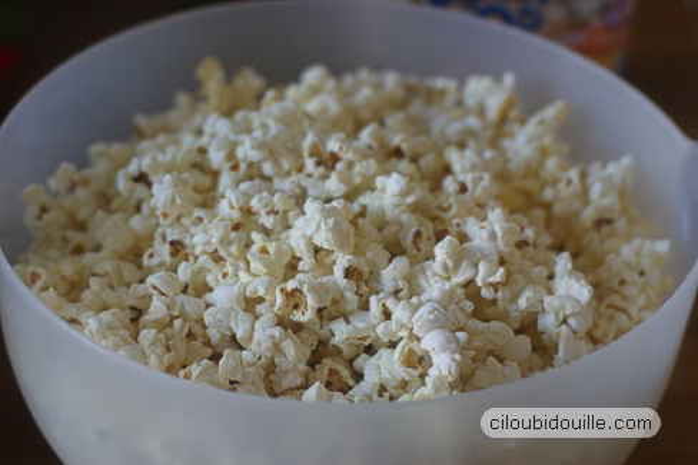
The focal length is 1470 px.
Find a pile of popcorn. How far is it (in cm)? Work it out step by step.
Location: (342, 236)
Opposite edges: (33, 231), (668, 248)
Size in pixels = sqrt((668 - 33)^2 + (248 - 231)^2) = 635 px
Physical size ≈ 24.0 cm
Distance = focal length * physical size / size in pixels = 1470 * 24.0 / 635 = 55.6 cm
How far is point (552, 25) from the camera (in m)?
0.727
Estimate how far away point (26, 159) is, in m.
0.601
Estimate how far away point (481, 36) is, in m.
0.691
